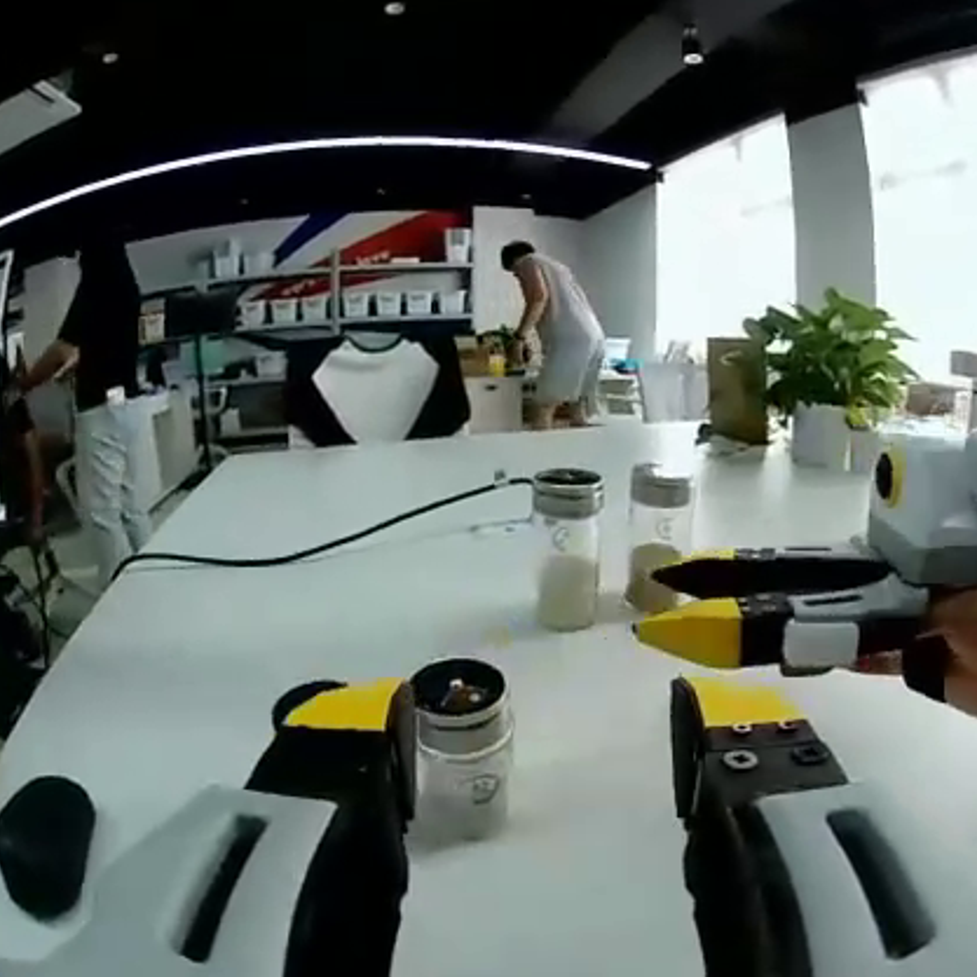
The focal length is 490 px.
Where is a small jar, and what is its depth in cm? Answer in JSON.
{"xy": [659, 488], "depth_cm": 38.0}
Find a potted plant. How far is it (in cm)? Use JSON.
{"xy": [837, 376], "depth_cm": 82.5}
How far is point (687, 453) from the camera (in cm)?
101.1
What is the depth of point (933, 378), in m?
1.91
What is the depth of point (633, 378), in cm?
328.9
